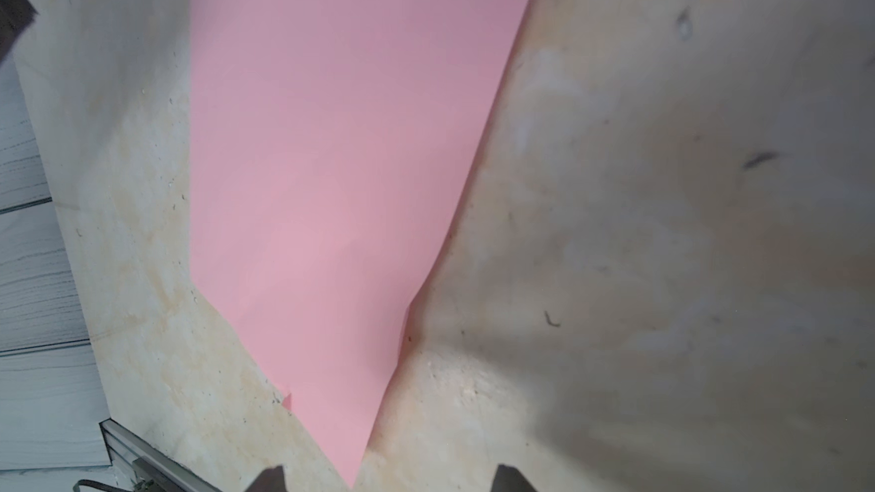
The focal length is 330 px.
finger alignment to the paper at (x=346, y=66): left 17 millimetres, up 100 millimetres
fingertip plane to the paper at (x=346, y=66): 75 millimetres
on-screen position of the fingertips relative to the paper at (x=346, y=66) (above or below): below
